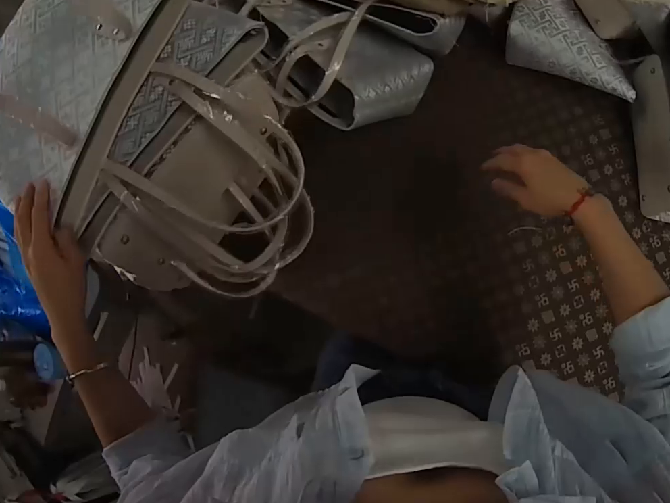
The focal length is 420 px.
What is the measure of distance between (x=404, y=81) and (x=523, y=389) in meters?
0.483

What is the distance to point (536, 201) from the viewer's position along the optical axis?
1.328 feet

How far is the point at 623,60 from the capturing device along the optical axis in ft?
1.967

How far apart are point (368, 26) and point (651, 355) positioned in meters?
0.639

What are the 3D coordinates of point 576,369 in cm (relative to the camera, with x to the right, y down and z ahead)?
(41.6, 22.1, 62.4)

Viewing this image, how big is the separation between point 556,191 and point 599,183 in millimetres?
359

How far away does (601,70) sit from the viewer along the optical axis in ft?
1.859

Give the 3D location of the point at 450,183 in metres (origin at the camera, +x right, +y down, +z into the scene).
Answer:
(0.203, -0.119, 0.707)

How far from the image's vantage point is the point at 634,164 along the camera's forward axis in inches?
24.98

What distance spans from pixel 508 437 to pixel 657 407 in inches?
5.47

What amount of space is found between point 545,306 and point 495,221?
176 millimetres

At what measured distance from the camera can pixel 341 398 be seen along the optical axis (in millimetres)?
330

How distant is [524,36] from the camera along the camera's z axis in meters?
0.595

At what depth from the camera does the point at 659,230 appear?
615 mm

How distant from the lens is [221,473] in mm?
275

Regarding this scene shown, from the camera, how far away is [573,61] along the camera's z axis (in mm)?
580

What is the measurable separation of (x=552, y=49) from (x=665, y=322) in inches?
20.49

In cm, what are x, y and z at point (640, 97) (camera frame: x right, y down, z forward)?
(58.4, -28.3, 59.8)
